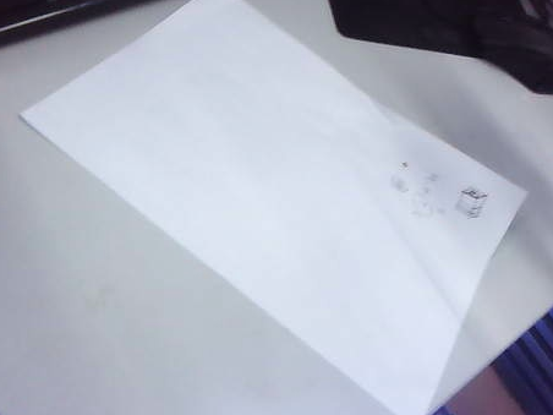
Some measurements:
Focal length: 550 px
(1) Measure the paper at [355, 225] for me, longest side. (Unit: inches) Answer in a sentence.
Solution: The estimated length of the paper at [355, 225] is 11.5 inches.
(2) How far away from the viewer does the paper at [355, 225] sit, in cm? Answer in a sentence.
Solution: The camera sees the paper at [355, 225] at a depth of 37.7 centimeters.
